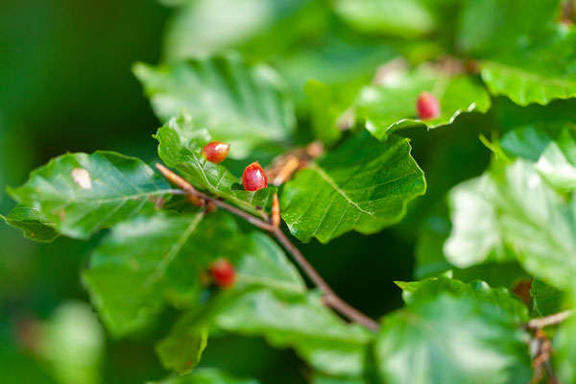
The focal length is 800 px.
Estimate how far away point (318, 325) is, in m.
0.252
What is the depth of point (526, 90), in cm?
32.3
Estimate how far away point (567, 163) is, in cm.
28.3
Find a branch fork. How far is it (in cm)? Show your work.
Pixel: (280, 238)
Edges: (157, 163), (378, 324)
Apparent size = √((378 - 157)² + (324 - 163)²) = 273 px
Actual size ≈ 9.5 cm
Depth = focal length × actual size / apparent size = 800 × 9.5 / 273 = 27.8 cm
